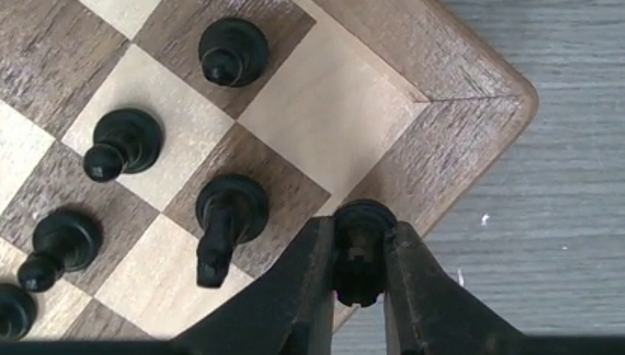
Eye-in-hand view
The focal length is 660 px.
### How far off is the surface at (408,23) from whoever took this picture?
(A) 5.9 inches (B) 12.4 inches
A

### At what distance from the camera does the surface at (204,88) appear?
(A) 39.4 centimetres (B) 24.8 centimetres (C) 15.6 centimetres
C

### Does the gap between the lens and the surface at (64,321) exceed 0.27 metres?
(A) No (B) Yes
A

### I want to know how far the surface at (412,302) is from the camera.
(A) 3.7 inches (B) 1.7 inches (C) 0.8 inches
A

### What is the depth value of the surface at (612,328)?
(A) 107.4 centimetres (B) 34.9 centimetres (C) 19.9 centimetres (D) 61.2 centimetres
C

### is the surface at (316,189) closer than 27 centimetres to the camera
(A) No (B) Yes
B

